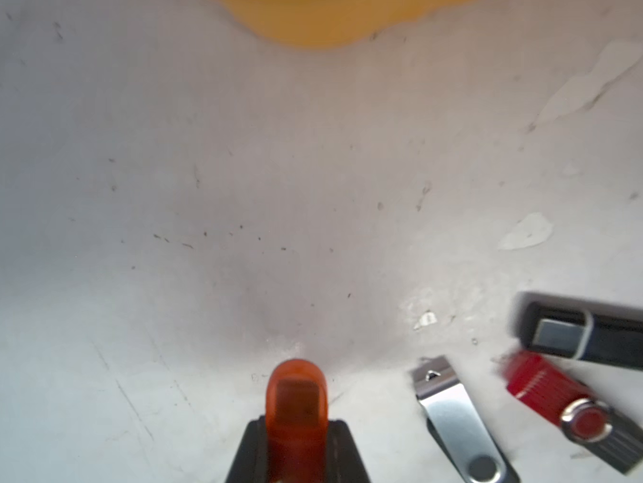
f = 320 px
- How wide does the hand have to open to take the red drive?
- 0.7 in
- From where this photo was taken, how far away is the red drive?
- 4.6 in
